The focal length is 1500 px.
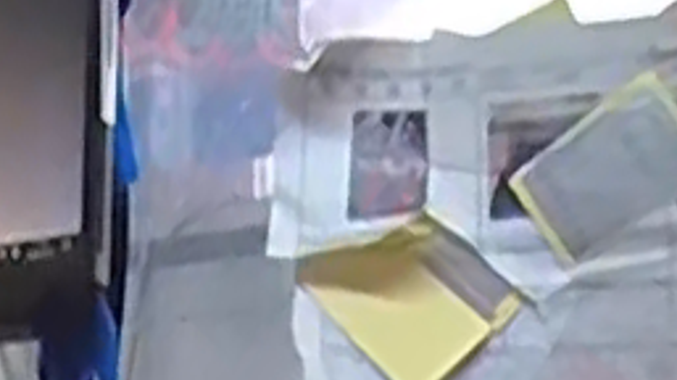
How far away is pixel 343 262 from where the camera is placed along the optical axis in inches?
28.61

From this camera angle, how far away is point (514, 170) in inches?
28.32

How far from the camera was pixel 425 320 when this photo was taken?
2.356 feet

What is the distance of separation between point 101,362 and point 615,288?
263mm

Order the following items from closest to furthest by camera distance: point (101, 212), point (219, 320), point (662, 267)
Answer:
1. point (662, 267)
2. point (101, 212)
3. point (219, 320)

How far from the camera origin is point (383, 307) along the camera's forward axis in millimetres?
722

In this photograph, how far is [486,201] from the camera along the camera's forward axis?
2.369ft

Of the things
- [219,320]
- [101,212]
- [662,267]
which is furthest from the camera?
[219,320]

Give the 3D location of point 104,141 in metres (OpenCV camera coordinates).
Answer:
(-0.121, -0.025, 0.772)

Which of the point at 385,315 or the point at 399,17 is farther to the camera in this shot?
the point at 399,17

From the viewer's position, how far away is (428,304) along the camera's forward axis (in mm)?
721

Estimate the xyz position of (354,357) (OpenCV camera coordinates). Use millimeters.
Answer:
(7, 79, 718)

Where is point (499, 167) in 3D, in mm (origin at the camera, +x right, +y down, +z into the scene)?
(76, -11, 721)

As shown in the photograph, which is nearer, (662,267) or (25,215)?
(662,267)

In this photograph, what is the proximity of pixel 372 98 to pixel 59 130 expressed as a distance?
0.166 m

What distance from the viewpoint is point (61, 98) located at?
78.1 centimetres

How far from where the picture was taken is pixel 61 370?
795 millimetres

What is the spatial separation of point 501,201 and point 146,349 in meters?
0.696

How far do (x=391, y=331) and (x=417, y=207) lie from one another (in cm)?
6.1

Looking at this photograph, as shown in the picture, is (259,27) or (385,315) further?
(259,27)

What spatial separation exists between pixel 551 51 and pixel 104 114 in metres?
0.231

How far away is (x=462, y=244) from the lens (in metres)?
0.723
